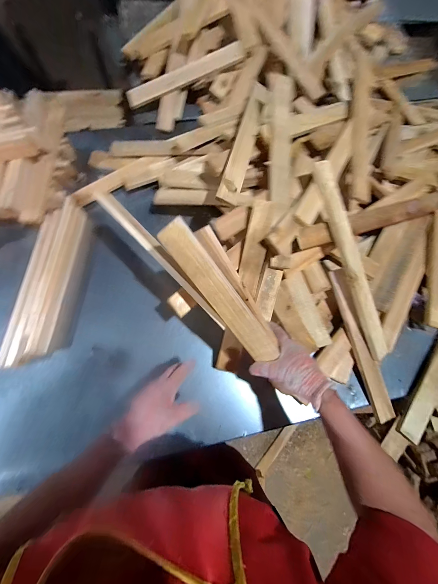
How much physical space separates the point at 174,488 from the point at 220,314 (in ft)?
0.81

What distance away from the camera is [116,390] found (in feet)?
1.86

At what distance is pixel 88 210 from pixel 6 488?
699mm

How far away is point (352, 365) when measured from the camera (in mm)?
611

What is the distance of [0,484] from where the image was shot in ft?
1.67

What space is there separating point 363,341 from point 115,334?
643 mm

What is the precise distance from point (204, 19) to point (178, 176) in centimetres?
56.4

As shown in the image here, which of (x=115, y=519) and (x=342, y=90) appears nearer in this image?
(x=115, y=519)

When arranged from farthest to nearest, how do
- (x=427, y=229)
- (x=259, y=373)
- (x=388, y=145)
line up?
1. (x=388, y=145)
2. (x=427, y=229)
3. (x=259, y=373)

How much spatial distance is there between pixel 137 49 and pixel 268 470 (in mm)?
1904

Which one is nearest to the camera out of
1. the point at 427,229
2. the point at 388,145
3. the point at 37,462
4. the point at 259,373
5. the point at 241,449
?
the point at 259,373

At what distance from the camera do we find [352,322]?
0.59 m

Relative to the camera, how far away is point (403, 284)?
0.65m

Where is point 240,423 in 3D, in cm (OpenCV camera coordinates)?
(5.3, 32.2, 56.4)

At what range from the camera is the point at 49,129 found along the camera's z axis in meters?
0.68

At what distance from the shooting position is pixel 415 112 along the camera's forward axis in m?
0.91

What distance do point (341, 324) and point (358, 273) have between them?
149 mm

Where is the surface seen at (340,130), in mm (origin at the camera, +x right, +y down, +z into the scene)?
(331, -438, 626)

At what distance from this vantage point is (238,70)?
76.9cm

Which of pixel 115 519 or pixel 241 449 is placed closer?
pixel 115 519

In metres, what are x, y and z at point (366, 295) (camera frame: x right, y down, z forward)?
(0.365, 0.009, 0.572)

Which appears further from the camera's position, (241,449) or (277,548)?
(241,449)

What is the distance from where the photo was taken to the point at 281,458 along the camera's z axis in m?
1.23
